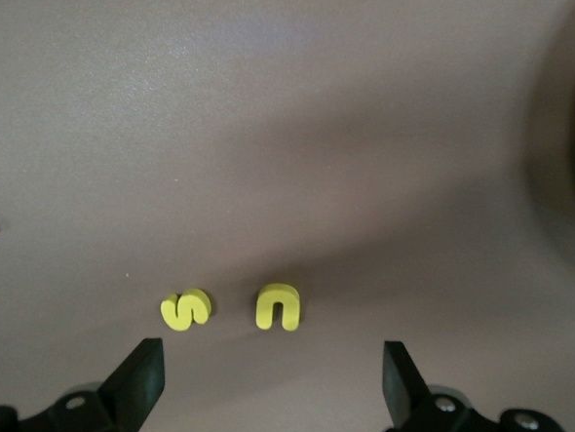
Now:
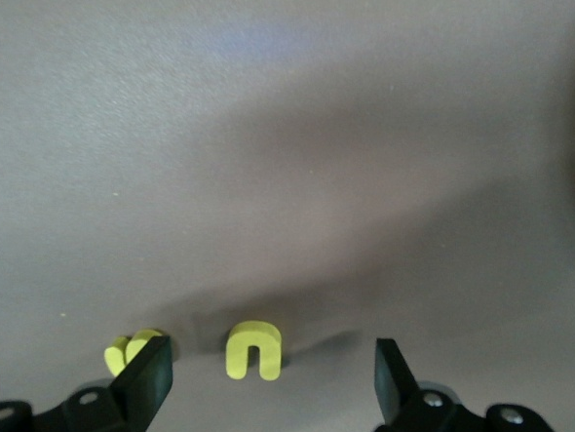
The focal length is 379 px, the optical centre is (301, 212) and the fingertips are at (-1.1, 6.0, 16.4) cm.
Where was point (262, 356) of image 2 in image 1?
[285, 310]
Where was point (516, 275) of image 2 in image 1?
[485, 252]
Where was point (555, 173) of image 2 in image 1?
[514, 173]
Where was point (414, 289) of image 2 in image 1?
[406, 261]
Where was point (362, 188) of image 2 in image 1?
[366, 181]
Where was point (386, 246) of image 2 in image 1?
[385, 226]
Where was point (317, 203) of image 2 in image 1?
[331, 191]
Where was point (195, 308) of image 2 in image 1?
[233, 271]
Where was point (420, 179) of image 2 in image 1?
[411, 175]
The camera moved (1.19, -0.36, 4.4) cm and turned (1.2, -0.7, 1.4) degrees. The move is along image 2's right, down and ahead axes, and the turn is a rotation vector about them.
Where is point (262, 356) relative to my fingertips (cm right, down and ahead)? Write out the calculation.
Same point in image 1: (285, 310)
Lens distortion: small
Corrected for the turn = (285, 310) rotated by (-1.2, 0.7, -1.4) degrees = (292, 319)
Disparity in y = 319 - 356 = -37 px
Pixels from centre = 319 - 212 = 107 px
Depth = (focal length * move down - pixels from centre * move ahead) / disparity = (379 * (-0.36) - 107 * 4.4) / (-37) = (-136.44 - 470.8) / (-37) = -607.24 / (-37) = 16.4 cm
Right of the camera = (x - centre x) * depth / focal length = (262 - 301) * 16.4 / 379 = -1.7 cm
Down from the camera = (y - centre y) * depth / focal length = (356 - 212) * 16.4 / 379 = 6.2 cm
Offset = (right, down, depth) - fingertips = (-1.7, 6.2, 16.4) - (-1.1, 6.0, 16.4) = (-0.6, 0.2, 0.0) cm
Between the fingers? yes
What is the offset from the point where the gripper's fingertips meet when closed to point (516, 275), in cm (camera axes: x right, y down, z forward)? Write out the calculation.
Same point in image 1: (485, 252)
Lens distortion: small
Corrected for the turn = (485, 252) rotated by (-1.2, 0.7, -1.4) degrees = (492, 256)
Disparity in x = 492 - 516 = -24 px
Pixels from centre = 492 - 301 = 191 px
Depth = (focal length * move right - pixels from centre * move ahead) / disparity = (379 * 1.19 - 191 * 4.4) / (-24) = (451.01 - 840.4) / (-24) = -389.39 / (-24) = 16.2 cm
Right of the camera = (x - centre x) * depth / focal length = (516 - 301) * 16.2 / 379 = 9.2 cm
Down from the camera = (y - centre y) * depth / focal length = (275 - 212) * 16.2 / 379 = 2.7 cm
Offset = (right, down, depth) - fingertips = (9.2, 2.7, 16.2) - (-1.1, 6.0, 16.4) = (10.3, -3.3, -0.2) cm
Between the fingers? no
